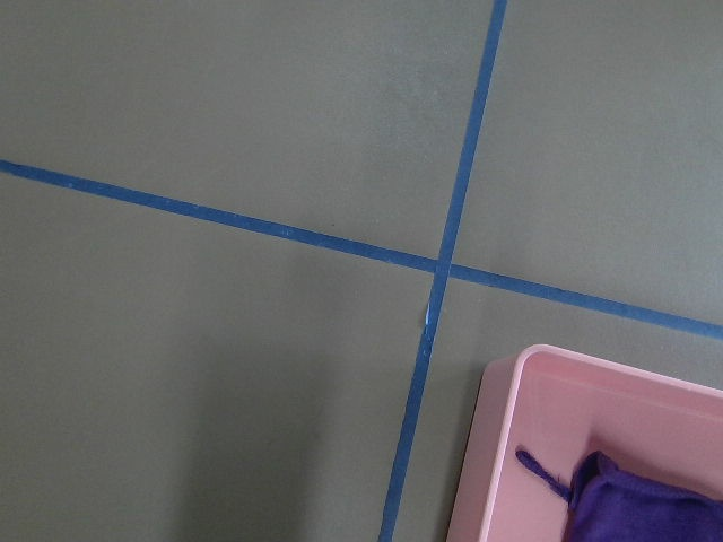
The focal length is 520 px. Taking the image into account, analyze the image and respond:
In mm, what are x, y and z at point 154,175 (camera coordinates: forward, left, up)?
(402, 160, 72)

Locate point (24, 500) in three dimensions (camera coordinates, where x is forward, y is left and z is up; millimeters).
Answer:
(367, 239, -164)

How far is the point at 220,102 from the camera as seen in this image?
411 mm

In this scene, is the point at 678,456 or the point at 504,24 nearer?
the point at 678,456

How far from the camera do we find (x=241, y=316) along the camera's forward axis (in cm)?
38.8

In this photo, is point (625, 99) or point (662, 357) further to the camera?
point (625, 99)

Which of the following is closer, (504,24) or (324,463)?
(324,463)

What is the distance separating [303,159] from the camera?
405 millimetres

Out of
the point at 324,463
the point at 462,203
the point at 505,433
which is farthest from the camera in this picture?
the point at 462,203

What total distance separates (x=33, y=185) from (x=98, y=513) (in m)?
0.248

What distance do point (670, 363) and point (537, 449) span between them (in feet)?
0.398

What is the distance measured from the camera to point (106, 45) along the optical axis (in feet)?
1.364

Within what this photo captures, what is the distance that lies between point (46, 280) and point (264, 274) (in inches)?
6.41

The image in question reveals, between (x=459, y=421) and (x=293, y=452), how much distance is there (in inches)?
4.81

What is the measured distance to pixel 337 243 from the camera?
0.397 metres

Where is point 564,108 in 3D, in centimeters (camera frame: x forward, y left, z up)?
(41.5, -16.2, 12.8)

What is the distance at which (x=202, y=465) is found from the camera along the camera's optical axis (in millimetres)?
373

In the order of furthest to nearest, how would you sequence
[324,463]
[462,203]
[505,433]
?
[462,203], [324,463], [505,433]

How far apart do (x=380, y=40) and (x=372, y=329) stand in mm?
232

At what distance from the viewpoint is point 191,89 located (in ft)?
1.351

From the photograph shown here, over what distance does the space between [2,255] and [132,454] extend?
0.179 m

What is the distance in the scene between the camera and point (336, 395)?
381mm

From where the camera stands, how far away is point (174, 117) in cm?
40.8
